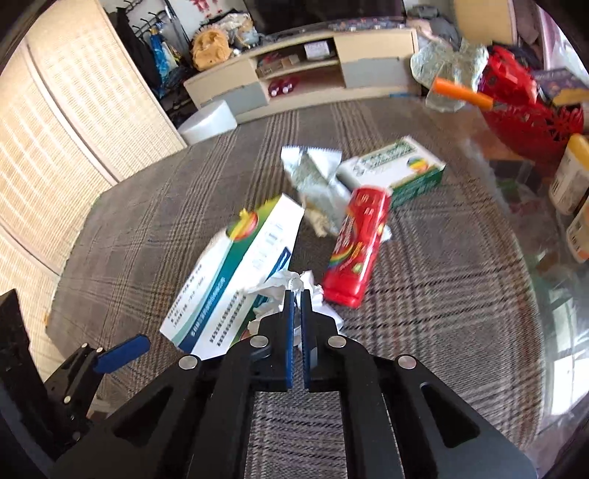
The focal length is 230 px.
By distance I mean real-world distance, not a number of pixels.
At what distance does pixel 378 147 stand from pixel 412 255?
0.525ft

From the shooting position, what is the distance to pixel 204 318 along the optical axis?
138 millimetres

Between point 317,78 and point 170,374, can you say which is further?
point 317,78

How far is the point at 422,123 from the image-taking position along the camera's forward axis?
0.268 m

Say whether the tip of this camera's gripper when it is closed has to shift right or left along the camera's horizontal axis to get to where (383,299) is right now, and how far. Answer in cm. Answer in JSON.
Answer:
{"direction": "right", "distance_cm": 6.9}

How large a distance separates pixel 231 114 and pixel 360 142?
1.273 meters

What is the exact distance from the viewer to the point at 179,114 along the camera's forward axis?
1548mm

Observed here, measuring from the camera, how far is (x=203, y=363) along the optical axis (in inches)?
2.69

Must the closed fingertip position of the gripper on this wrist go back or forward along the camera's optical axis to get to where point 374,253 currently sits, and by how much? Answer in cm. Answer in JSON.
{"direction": "forward", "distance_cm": 2.8}

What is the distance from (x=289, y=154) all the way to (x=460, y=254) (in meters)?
0.191

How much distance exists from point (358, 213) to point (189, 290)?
5.36 inches

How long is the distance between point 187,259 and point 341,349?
232 millimetres

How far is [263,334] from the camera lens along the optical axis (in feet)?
0.290

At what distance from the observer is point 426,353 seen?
13.0 centimetres

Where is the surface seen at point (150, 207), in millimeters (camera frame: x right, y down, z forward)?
(-269, -65, 361)

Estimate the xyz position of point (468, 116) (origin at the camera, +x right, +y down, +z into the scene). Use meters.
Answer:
(0.296, -0.214, 0.255)

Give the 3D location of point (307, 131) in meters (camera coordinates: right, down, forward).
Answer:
(0.022, -0.176, 0.330)

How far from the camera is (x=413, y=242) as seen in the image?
0.594 feet

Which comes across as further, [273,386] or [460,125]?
[460,125]

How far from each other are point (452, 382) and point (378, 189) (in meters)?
0.158

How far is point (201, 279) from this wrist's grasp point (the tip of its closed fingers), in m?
0.071

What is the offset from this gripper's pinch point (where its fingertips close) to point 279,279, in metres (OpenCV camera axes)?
(-0.011, -0.012, 0.018)

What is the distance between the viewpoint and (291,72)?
4.154ft

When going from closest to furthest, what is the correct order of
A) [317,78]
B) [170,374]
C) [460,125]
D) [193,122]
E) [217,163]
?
[170,374] < [460,125] < [217,163] < [193,122] < [317,78]

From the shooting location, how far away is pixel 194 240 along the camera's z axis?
0.266m

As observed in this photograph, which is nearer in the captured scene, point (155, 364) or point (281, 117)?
point (155, 364)

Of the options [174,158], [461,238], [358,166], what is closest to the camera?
[461,238]
